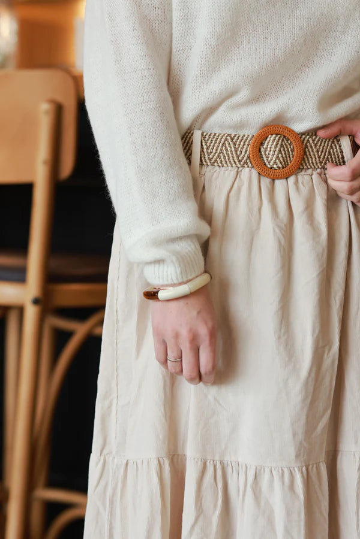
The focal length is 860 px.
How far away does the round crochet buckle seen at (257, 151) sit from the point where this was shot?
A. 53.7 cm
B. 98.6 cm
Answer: B. 98.6 cm
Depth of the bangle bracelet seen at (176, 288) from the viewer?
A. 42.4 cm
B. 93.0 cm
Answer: B. 93.0 cm
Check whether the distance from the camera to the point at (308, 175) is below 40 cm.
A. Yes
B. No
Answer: B. No
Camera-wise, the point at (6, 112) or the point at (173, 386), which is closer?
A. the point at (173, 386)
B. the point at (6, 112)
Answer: A. the point at (173, 386)
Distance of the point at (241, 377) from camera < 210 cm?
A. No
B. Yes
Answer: B. Yes
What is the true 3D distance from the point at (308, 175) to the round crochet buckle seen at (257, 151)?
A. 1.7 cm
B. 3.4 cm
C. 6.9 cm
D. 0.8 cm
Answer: C. 6.9 cm
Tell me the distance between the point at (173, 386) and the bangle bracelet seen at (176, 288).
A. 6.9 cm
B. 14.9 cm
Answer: B. 14.9 cm
